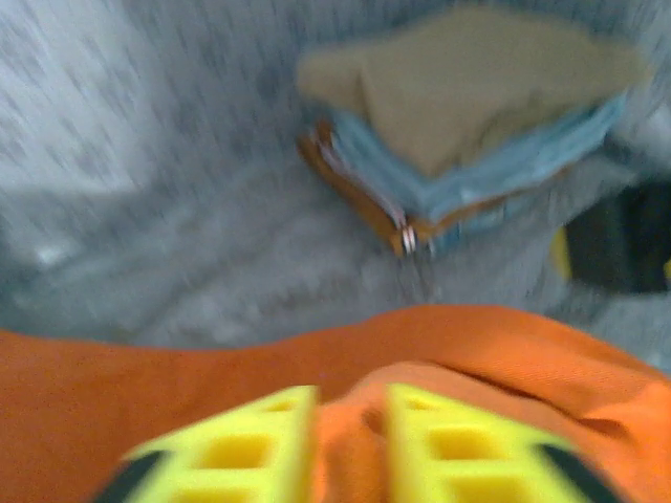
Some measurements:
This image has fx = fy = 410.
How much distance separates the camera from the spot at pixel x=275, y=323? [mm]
440
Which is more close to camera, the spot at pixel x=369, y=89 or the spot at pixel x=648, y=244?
spot at pixel x=648, y=244
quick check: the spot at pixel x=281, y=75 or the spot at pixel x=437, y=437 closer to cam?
spot at pixel x=437, y=437
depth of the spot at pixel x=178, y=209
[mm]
548
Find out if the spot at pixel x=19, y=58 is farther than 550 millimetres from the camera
nope
